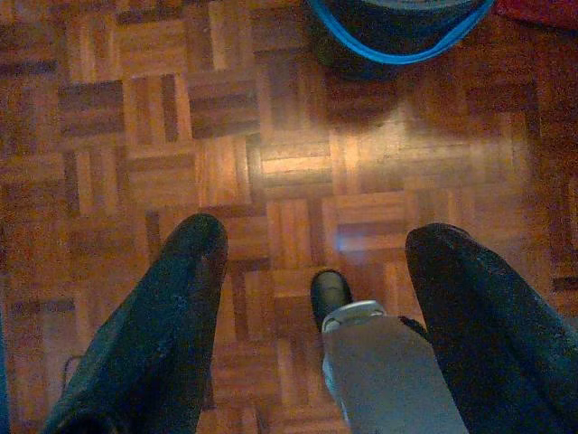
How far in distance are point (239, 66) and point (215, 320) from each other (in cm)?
65.1

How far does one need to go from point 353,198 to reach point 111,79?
1.627ft

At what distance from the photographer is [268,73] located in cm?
66.4

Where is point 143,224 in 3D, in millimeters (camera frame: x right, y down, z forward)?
(-270, 12, 671)

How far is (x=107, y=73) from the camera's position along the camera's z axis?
67.7 centimetres

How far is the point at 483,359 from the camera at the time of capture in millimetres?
67

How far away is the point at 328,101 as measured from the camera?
661 millimetres

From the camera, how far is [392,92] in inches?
25.68

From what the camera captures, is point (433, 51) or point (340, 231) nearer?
point (433, 51)

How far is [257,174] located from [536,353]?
62.5 cm

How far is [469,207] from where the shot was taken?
0.649 metres

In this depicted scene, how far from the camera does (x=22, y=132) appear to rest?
0.685 metres

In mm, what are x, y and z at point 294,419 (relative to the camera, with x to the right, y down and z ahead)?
(7, 363, 661)

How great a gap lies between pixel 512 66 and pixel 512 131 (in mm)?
114

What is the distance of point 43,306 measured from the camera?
26.73 inches

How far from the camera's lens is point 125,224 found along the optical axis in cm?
67.2

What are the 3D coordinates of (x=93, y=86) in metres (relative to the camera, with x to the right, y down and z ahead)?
(-0.366, -0.244, 0.679)

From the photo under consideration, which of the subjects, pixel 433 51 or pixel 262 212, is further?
pixel 262 212

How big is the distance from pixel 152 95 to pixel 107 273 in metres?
0.337

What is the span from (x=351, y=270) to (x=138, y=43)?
0.570 meters
